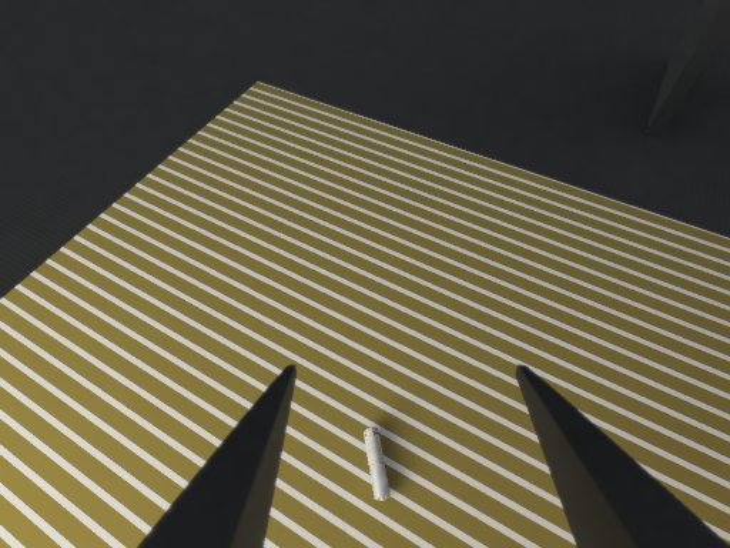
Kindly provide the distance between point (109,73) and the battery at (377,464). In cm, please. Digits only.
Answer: 211.5
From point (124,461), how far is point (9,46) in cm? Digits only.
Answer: 248.9
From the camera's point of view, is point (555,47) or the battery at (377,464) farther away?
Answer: point (555,47)
